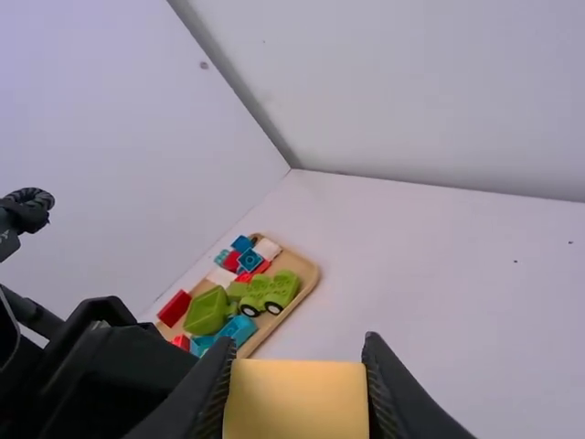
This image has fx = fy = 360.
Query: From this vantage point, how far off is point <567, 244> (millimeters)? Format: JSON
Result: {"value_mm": 333}
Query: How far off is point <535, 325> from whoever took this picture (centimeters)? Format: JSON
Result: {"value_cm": 29.6}
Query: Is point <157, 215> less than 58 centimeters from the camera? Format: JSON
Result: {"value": false}
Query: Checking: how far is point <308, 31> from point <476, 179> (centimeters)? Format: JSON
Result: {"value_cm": 31.8}
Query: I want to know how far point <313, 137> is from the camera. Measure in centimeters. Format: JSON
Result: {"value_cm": 73.9}
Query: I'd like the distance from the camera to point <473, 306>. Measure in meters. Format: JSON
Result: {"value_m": 0.341}
